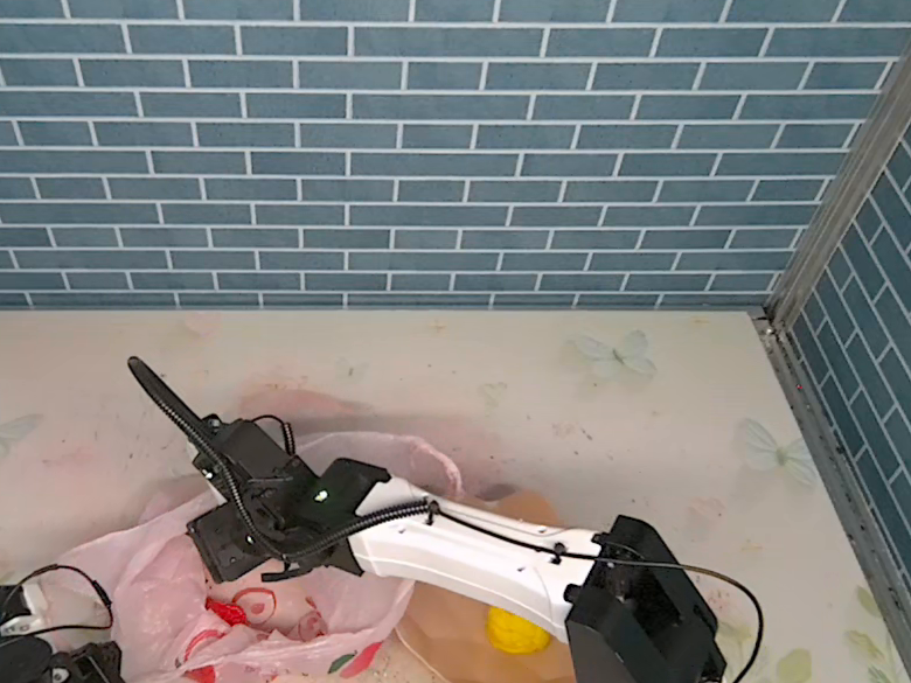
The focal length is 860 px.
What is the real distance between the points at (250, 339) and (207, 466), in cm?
54.3
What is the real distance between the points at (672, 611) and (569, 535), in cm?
8.0
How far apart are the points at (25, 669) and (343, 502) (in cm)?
25.5
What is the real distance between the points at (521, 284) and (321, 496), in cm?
68.1
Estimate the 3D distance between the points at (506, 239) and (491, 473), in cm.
33.1
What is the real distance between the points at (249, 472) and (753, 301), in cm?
92.9
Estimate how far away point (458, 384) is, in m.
1.156
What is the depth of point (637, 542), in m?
0.557
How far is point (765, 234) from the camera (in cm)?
117.6
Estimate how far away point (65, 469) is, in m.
1.071
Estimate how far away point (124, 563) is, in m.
0.819
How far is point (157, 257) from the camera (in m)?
1.206
